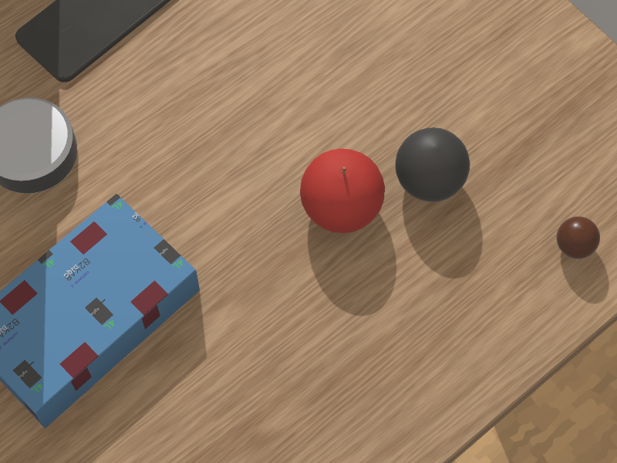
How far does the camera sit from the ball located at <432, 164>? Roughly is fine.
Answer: approx. 108 cm
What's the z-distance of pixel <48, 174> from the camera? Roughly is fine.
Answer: approx. 111 cm
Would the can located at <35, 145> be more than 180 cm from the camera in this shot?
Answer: no
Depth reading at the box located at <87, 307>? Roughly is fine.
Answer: approx. 103 cm
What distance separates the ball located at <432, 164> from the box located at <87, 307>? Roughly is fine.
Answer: approx. 32 cm
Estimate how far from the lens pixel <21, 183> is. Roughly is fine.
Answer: approx. 111 cm
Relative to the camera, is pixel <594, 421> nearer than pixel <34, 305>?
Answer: no
